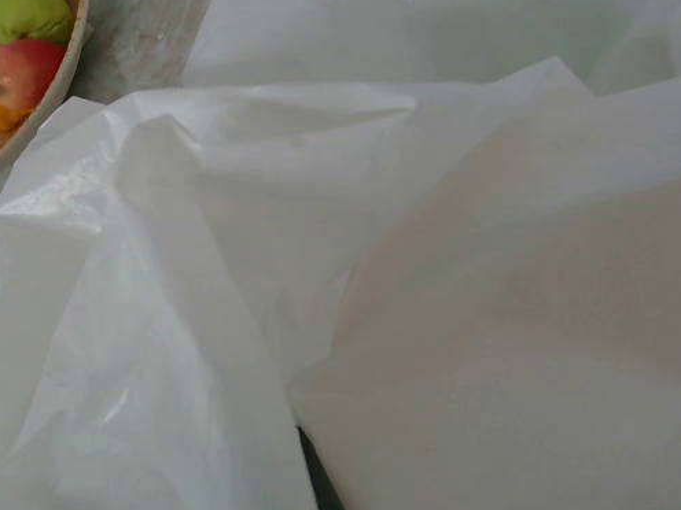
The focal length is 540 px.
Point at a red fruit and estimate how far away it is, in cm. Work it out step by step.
Position in the image: (18, 70)
Edge pixels: (5, 106), (12, 43)
Span in pixels = sqrt((12 - 5)^2 + (106 - 43)^2) = 63 px
Actual span: about 5.0 cm
Depth = focal length * actual span / span in pixels = 540 * 5.0 / 63 = 42.9 cm
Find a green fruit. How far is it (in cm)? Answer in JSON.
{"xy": [28, 6], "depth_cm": 41.5}
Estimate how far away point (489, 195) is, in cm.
19.5
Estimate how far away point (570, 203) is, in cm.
19.0
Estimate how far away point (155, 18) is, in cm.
42.5
